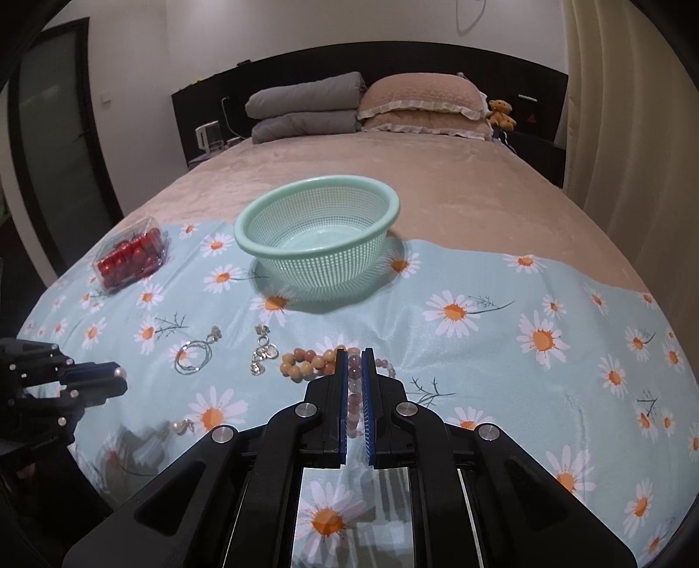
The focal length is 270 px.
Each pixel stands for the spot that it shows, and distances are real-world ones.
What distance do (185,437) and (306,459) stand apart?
0.201 meters

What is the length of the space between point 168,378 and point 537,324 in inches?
15.93

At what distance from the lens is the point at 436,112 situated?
1.077m

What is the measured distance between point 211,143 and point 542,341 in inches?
81.01

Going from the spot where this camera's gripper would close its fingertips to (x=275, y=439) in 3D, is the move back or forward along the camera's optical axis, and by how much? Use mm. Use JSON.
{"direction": "back", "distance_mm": 66}

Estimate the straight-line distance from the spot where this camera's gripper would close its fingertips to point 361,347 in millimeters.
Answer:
130

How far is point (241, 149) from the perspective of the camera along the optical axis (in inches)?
46.44

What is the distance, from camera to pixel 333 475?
0.165 meters

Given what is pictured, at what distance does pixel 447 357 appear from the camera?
0.235 metres

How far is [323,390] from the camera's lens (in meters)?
0.087

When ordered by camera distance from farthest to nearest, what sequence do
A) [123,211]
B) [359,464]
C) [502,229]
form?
[123,211] > [502,229] > [359,464]

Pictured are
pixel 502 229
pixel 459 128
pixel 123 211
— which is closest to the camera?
pixel 502 229

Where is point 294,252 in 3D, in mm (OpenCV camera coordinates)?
(-51, -36, 249)

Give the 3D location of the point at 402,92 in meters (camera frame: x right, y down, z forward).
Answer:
(0.270, -0.988, 1.058)

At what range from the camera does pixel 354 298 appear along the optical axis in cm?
30.3

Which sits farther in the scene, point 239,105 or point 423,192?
point 239,105

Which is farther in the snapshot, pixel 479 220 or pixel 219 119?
pixel 219 119

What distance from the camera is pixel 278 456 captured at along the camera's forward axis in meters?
0.057

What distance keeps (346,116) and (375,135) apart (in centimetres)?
24.0

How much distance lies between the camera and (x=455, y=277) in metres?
0.305

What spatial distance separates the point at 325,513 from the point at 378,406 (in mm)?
141

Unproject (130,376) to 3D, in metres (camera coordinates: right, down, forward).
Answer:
(-0.257, 0.102, 0.228)

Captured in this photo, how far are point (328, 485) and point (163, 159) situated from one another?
2468 millimetres

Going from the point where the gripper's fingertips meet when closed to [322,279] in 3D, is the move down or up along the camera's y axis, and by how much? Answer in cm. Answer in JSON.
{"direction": "up", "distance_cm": 4.8}

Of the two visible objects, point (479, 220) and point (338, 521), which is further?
point (479, 220)

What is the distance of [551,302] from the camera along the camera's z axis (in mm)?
253

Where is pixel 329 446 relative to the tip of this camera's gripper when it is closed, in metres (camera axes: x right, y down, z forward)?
(-0.006, 0.005, -0.067)
